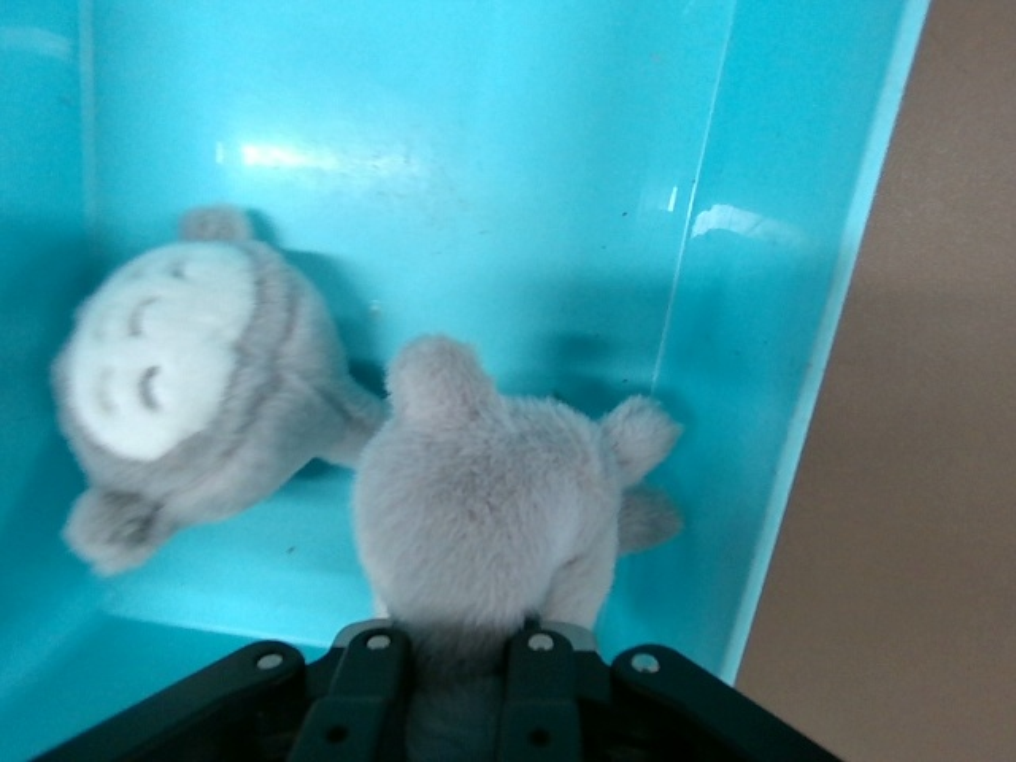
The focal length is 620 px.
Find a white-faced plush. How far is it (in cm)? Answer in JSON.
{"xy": [202, 381], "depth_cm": 16.4}
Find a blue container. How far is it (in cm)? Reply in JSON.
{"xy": [608, 191], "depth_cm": 22.1}
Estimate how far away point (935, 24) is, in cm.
20.8
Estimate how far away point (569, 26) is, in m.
0.208
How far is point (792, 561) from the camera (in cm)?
25.8
